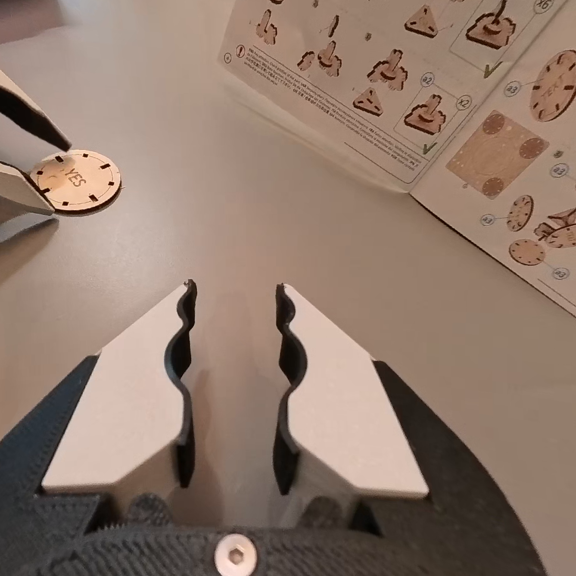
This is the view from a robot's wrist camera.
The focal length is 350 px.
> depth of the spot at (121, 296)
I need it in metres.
approximately 0.174 m
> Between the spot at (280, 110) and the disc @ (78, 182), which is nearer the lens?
the disc @ (78, 182)
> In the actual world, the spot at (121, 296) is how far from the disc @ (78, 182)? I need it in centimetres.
approximately 8.6 cm
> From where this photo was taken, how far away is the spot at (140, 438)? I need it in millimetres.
approximately 65 mm
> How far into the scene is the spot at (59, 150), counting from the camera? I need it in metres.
approximately 0.217 m
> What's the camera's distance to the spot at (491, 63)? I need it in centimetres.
approximately 22.8 cm
